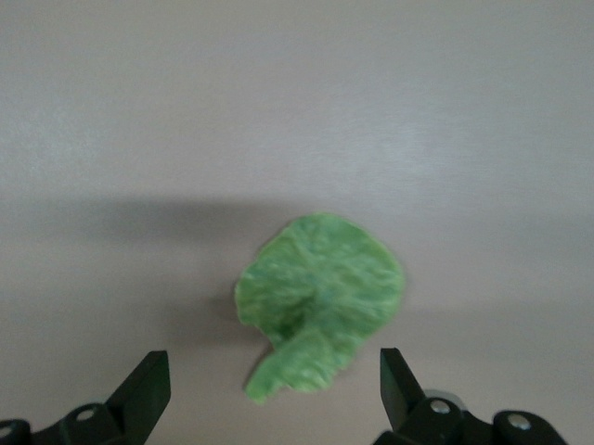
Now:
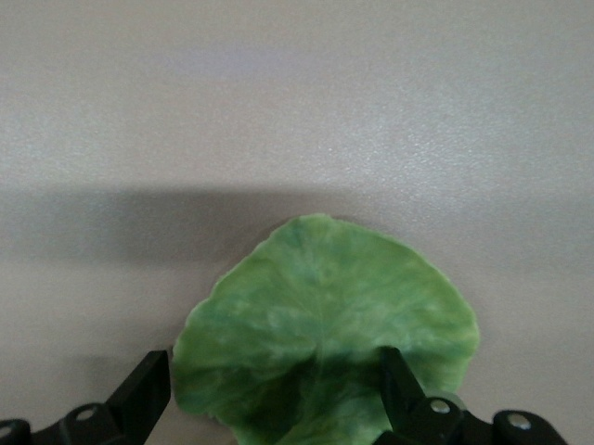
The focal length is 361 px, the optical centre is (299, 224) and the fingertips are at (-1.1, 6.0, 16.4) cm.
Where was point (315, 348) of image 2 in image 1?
[313, 290]
